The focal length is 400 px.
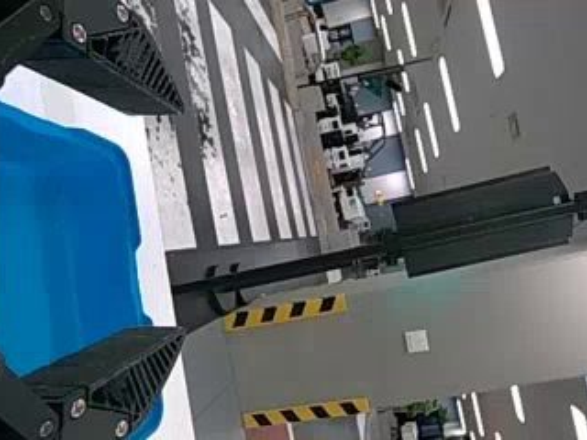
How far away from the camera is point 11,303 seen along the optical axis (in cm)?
39.8

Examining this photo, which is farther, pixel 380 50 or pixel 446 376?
pixel 380 50

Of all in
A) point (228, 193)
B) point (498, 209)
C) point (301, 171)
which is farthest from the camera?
point (301, 171)

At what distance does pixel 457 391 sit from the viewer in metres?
2.242

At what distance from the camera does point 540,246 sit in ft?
5.362

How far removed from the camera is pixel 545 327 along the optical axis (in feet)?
7.021

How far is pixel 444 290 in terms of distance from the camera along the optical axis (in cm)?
227.3

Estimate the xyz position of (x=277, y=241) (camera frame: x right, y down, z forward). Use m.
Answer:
(-0.156, 0.224, 4.282)

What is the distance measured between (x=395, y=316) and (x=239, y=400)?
1.122 meters

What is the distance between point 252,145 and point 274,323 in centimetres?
214.2

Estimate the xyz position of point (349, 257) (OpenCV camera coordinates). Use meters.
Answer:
(0.239, 0.159, 1.674)

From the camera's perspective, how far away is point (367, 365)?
2371mm

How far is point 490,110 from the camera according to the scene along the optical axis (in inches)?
183.08

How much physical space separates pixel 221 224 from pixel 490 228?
1861 millimetres

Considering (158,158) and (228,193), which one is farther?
(228,193)

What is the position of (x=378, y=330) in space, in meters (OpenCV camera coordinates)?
(0.515, 0.667, 2.359)

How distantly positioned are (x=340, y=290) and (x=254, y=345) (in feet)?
2.109

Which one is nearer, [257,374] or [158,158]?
[158,158]

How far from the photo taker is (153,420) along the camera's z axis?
43.5cm

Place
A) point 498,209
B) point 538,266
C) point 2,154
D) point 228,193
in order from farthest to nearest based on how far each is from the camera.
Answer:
point 228,193 > point 538,266 > point 498,209 > point 2,154

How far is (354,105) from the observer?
27.104 feet

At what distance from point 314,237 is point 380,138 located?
3.216 m

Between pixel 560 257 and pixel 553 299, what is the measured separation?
24.4 centimetres
